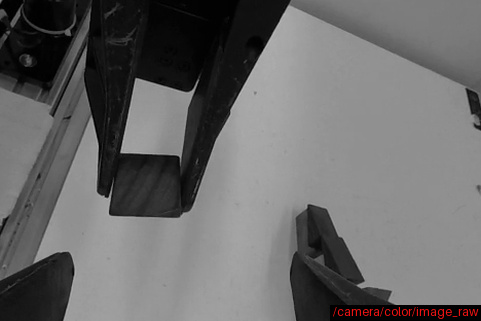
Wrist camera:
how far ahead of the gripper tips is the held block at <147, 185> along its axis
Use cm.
4.3
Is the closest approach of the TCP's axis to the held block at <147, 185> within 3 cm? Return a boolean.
True
